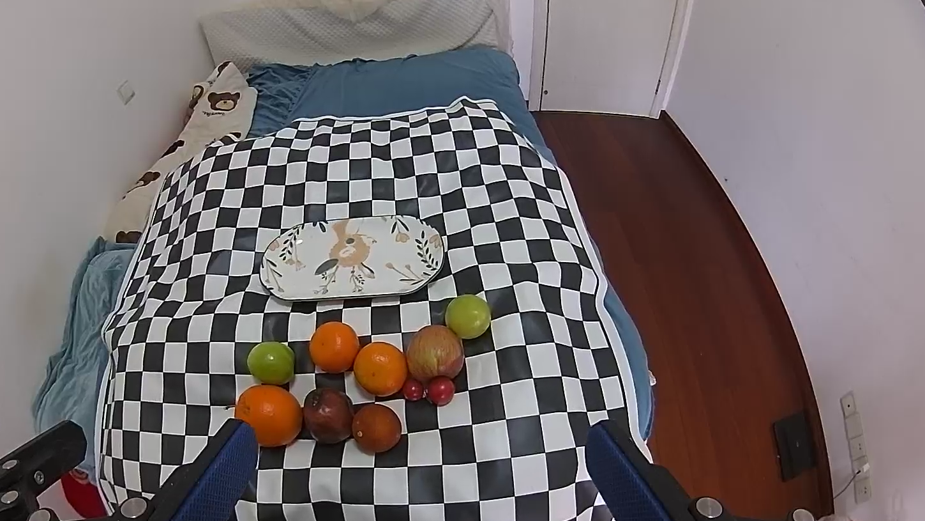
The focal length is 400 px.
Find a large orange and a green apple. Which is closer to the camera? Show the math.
Large orange: pixel (269, 410), depth ≈ 42.1 cm
Green apple: pixel (468, 314), depth ≈ 46.9 cm
Compare the depths: 42.1 < 46.9
Closer to the camera: large orange
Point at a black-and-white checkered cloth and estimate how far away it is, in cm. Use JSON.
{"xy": [486, 490], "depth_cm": 39.5}
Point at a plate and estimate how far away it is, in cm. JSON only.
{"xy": [379, 254], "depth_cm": 60.1}
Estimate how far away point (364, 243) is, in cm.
61.5
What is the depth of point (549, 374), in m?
0.45
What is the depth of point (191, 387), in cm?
47.3
